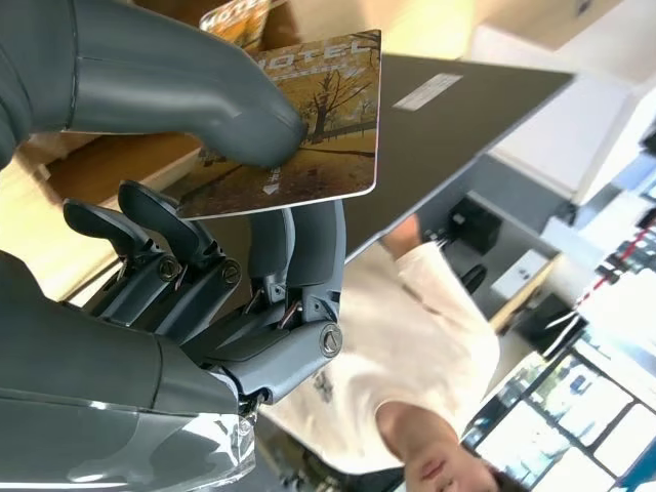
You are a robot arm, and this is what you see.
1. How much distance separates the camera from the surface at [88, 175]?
0.28 m
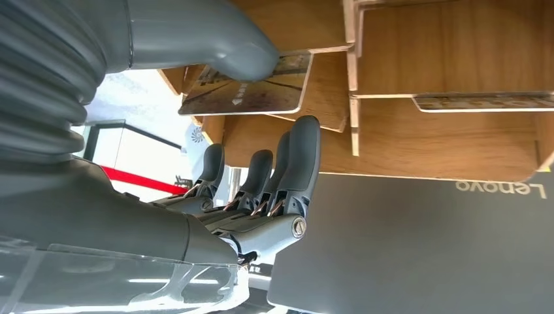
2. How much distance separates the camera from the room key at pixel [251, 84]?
0.12 m
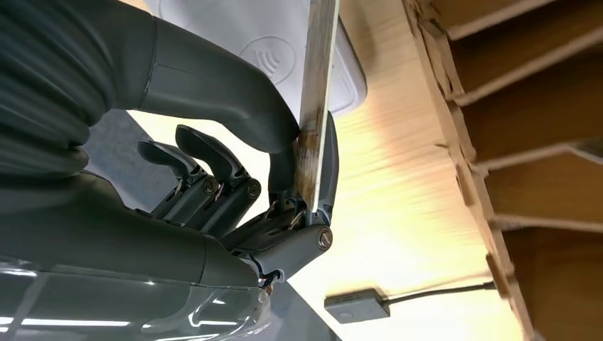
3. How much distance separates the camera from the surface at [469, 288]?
0.35 m
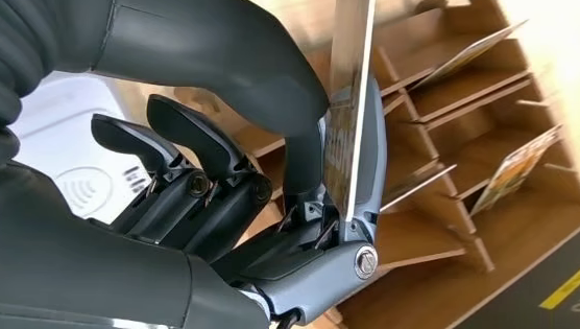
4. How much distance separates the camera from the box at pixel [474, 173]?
0.29 m
